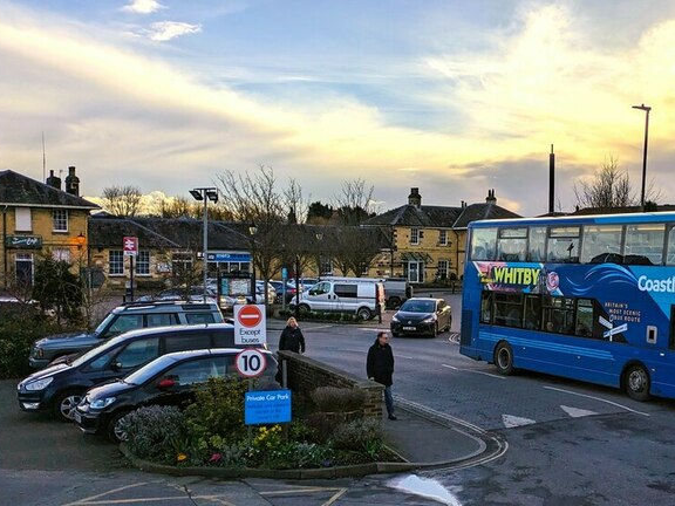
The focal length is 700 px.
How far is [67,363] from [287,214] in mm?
31424

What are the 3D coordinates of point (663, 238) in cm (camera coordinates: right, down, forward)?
(728, -33, 1513)

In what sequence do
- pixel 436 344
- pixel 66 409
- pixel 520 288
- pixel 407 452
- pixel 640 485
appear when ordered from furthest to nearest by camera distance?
pixel 436 344
pixel 520 288
pixel 66 409
pixel 407 452
pixel 640 485

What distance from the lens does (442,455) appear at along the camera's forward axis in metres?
11.3

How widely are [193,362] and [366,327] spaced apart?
25.3 metres

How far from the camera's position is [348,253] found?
2228 inches

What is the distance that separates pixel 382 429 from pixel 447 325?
23657 mm

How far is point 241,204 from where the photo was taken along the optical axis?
4379cm

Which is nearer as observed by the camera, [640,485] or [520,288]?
[640,485]

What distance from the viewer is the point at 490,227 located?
2056 cm

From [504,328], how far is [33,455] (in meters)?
13.0

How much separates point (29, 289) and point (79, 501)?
749 inches

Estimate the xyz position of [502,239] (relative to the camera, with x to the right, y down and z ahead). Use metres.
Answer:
(4.79, -0.39, 20.04)

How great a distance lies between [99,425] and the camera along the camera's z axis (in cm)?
1188

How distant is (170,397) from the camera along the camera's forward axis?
12.2 m

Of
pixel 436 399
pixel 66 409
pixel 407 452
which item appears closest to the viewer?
pixel 407 452

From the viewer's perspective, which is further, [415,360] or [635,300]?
[415,360]

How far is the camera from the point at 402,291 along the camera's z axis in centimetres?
5160

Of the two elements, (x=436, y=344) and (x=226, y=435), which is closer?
(x=226, y=435)

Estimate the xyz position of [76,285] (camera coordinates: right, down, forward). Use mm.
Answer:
(-9310, 1156, 25737)

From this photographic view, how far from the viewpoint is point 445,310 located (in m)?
34.6

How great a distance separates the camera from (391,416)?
13.7 meters

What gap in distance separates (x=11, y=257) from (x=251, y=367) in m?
42.9
